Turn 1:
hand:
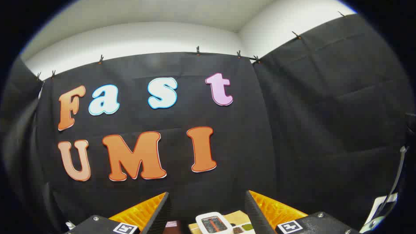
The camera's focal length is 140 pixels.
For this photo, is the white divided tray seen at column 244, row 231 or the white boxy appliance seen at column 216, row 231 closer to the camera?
The white boxy appliance

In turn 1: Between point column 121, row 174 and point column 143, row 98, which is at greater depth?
Point column 143, row 98

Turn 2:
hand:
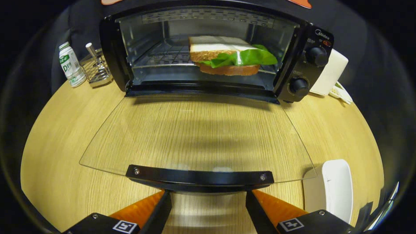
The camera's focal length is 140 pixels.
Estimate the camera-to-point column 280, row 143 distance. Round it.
20 centimeters

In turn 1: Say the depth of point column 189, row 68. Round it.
97 centimeters

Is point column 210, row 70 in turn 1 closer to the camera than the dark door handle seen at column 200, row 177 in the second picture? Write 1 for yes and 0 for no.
0

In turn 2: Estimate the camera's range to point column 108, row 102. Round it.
23 centimeters

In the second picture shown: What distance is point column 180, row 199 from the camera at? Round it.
13 centimeters

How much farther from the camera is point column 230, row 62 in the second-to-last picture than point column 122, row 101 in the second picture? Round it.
88 centimeters

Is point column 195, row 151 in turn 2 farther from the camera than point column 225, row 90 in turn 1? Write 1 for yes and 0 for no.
0

